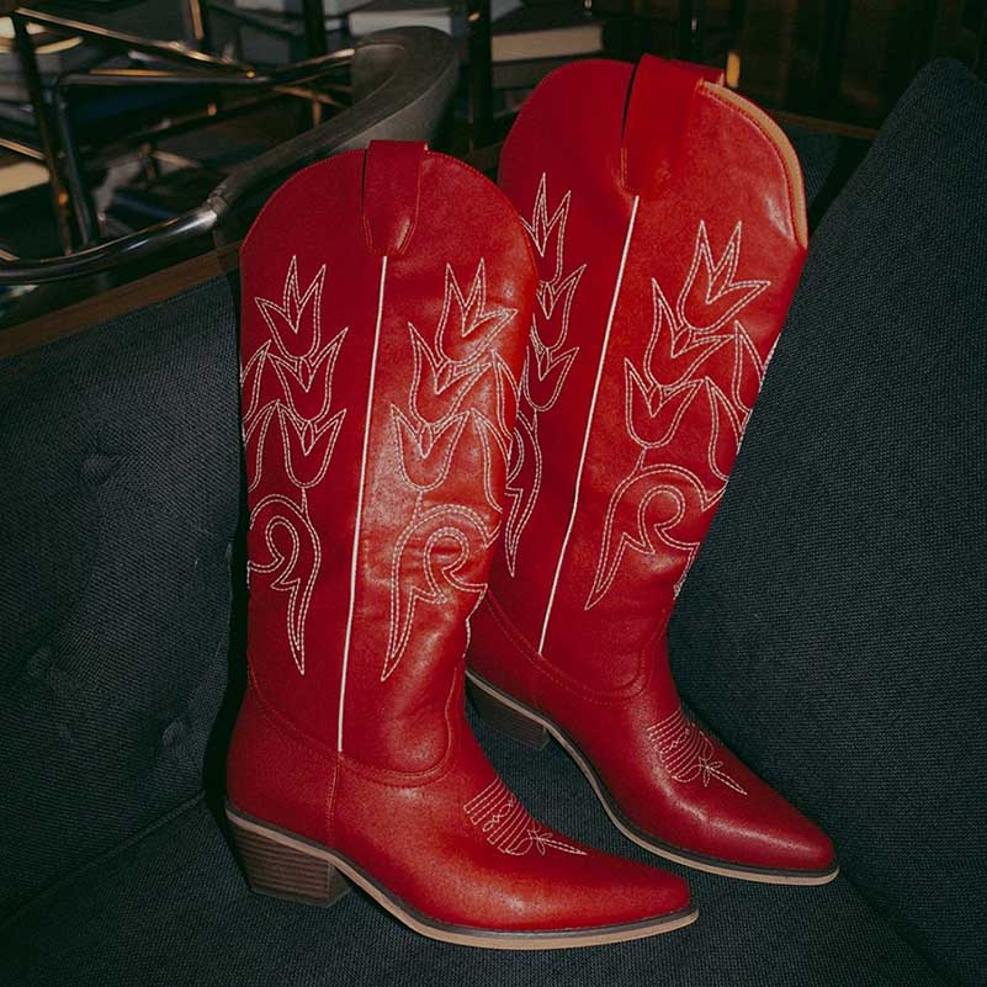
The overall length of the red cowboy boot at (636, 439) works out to 0.42 m.
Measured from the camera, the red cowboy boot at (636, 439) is 0.85 m away.
